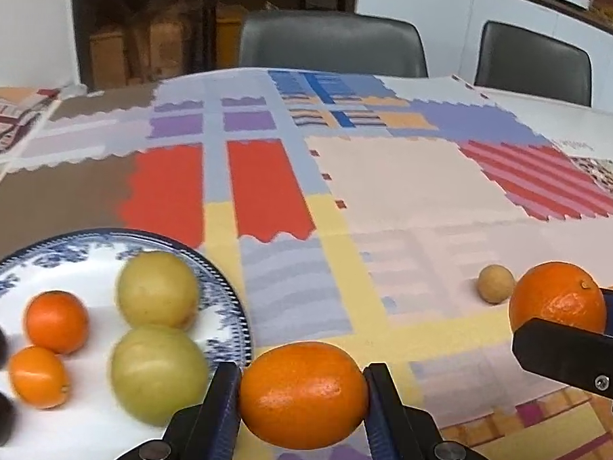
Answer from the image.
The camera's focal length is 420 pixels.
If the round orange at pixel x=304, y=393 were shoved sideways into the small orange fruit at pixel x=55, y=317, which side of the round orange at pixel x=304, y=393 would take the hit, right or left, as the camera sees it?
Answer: left
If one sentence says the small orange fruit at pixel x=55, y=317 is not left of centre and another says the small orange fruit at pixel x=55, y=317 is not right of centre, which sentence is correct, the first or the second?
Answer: the second
